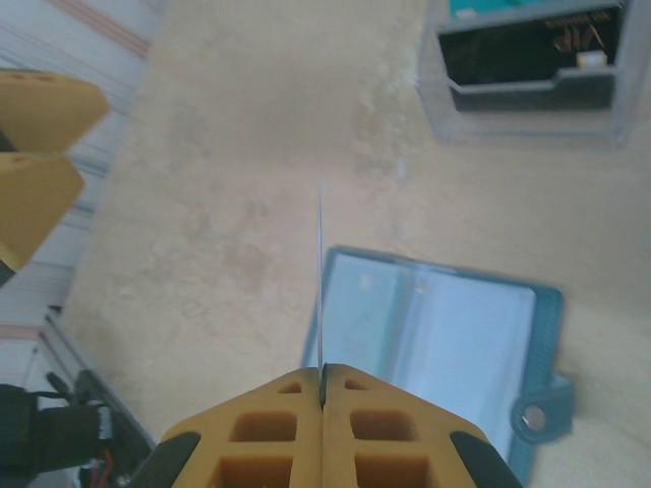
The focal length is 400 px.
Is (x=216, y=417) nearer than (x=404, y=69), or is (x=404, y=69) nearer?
(x=216, y=417)

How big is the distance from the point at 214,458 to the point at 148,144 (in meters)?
0.590

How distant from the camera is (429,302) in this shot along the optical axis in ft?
0.802

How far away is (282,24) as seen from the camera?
42.2 cm

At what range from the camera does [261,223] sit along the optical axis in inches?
14.60

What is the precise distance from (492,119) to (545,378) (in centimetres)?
15.3

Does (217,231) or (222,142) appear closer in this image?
(217,231)

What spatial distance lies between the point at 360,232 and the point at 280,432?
0.231 m

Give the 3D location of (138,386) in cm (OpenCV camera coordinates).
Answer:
(-20.6, 16.2, 44.4)

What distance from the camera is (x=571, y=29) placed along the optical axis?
0.186m

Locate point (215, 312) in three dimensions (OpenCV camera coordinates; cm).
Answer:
(-10.4, 6.9, 38.6)

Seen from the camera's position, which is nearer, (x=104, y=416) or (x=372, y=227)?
(x=372, y=227)

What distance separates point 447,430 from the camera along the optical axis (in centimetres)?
6.4

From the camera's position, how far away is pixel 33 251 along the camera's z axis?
138mm

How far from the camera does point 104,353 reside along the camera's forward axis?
1.685 feet

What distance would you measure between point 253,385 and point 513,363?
0.681 feet

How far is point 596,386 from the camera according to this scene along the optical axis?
0.189 meters
